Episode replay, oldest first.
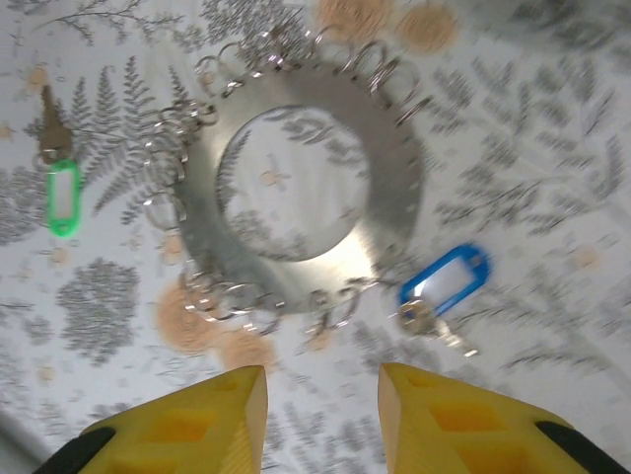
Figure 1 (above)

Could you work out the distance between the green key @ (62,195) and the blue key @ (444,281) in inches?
The distance is about 9.2 inches.

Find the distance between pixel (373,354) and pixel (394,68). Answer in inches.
Somewhere around 5.9 inches.

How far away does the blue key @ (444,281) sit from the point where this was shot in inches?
I'd say 7.5 inches.

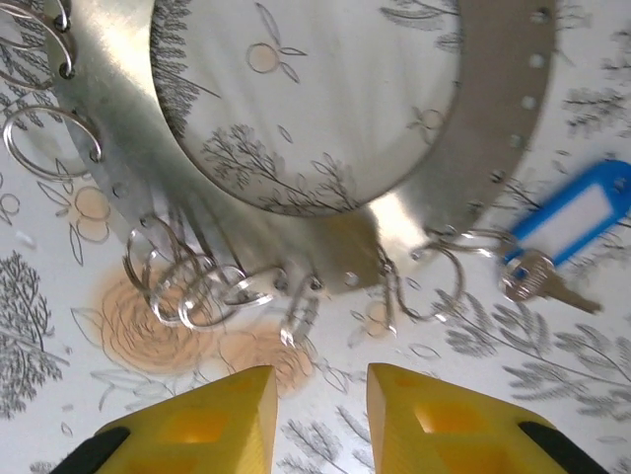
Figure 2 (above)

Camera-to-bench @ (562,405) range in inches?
Roughly 5.8 inches.

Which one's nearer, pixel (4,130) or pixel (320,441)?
Looks like pixel (4,130).

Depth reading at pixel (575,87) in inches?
4.5 inches or so.

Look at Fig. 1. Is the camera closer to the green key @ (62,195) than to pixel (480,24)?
nope

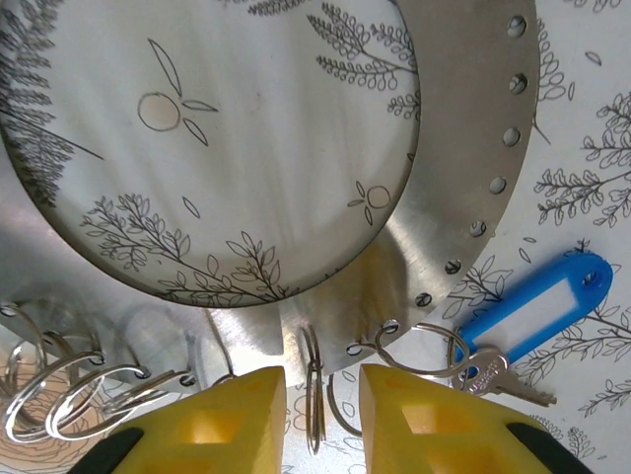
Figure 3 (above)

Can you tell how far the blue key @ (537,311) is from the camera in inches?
That's 4.3 inches.

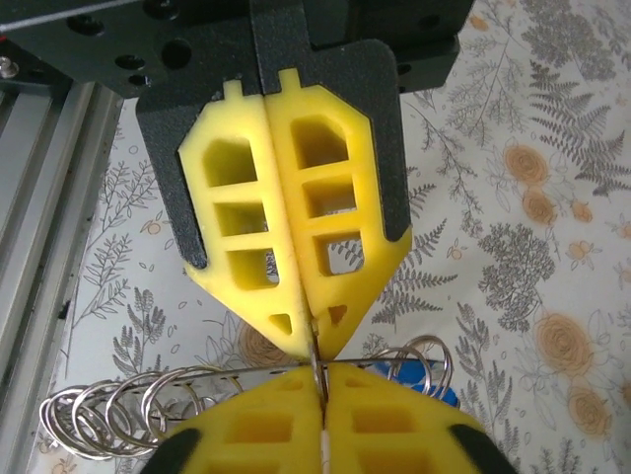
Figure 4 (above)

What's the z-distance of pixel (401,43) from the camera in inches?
I'd say 4.1 inches.

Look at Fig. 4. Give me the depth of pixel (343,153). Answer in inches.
That's 3.4 inches.

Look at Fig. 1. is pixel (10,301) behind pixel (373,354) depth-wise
yep

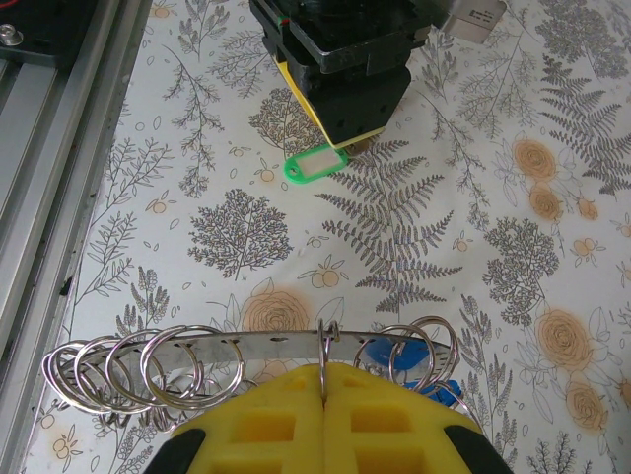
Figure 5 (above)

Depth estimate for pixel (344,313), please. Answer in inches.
9.2 inches or so.

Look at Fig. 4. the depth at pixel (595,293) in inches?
11.0 inches.

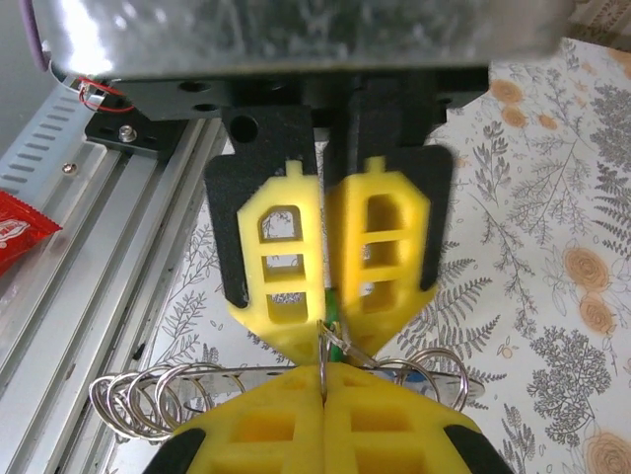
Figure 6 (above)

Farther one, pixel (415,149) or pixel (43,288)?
That's pixel (43,288).

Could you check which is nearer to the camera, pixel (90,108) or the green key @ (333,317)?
I'd say the green key @ (333,317).

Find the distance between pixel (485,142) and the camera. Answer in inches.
Roughly 15.0 inches.

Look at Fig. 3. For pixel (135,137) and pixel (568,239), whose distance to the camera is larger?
Pixel (568,239) is the more distant one.

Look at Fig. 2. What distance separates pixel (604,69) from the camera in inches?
Somewhere near 4.4 inches.

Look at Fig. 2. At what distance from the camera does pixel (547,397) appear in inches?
Its depth is about 5.7 inches.

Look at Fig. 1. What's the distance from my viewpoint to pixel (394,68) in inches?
Depth: 8.1 inches.

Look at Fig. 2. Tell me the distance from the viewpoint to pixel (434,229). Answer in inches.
Roughly 4.9 inches from the viewpoint.

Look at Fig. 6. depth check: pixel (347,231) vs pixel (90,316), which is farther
Pixel (90,316) is more distant.

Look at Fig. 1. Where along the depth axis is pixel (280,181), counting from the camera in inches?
Maybe 8.4 inches.

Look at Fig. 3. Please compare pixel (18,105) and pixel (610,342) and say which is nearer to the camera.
Closer: pixel (18,105)

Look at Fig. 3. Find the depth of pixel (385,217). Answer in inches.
Looks like 3.7 inches.

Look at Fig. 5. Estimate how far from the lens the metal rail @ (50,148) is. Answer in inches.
9.4 inches, roughly.

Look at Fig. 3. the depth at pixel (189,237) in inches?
About 3.6 inches from the camera.

